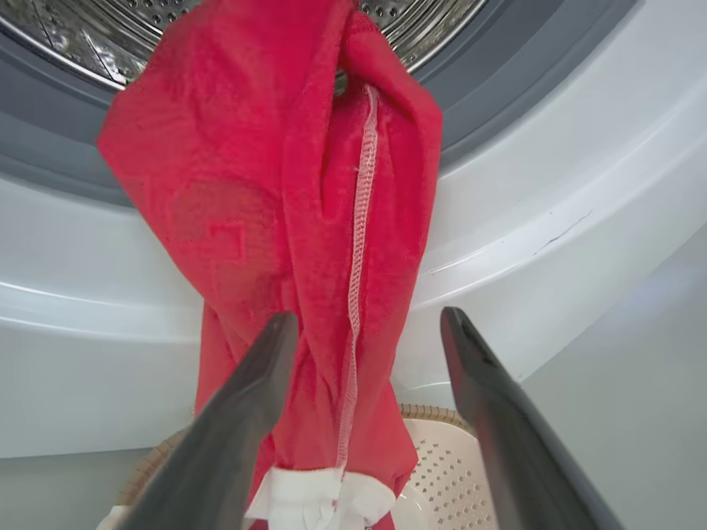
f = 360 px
Question: What's the distance to the garment at [291, 221] from the camera position in inches? Format: JSON
Answer: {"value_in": 5.0}

Question: Distance from camera: which is greater, the surface at [121, 43] or the surface at [171, 157]? Format: JSON
Answer: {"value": "surface at [121, 43]"}

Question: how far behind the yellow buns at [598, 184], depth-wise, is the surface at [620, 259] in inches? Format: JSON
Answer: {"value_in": null}

